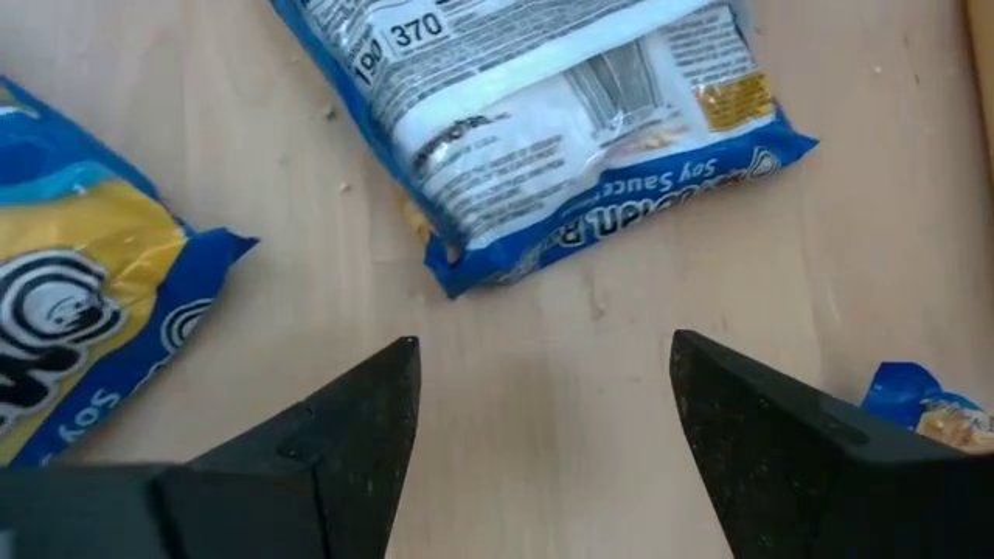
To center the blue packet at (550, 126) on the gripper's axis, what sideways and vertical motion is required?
right: 0.4 centimeters / up: 4.7 centimeters

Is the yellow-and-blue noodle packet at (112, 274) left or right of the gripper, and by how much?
left: 8.9 centimeters

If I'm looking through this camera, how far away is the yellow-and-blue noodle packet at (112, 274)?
10.2 centimeters

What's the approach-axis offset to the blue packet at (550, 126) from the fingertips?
3.8 centimeters

